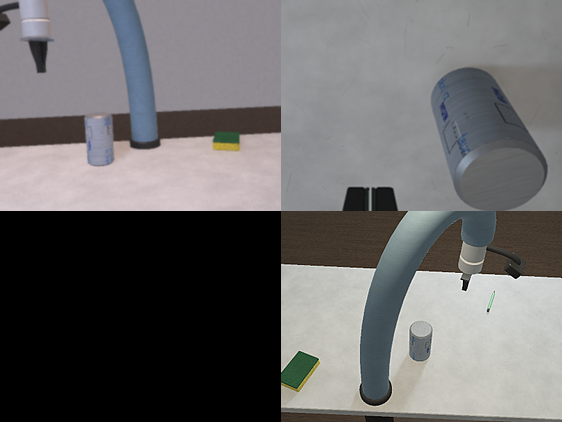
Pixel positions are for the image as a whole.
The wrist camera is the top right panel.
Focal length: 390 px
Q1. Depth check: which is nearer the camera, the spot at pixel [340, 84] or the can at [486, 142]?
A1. The can at [486, 142]

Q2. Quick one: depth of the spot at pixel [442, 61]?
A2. 36.7 centimetres

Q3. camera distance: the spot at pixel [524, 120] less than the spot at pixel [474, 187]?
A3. No

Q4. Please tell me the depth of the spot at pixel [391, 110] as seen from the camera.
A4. 38.8 centimetres

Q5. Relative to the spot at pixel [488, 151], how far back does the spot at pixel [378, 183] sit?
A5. 16.3 centimetres

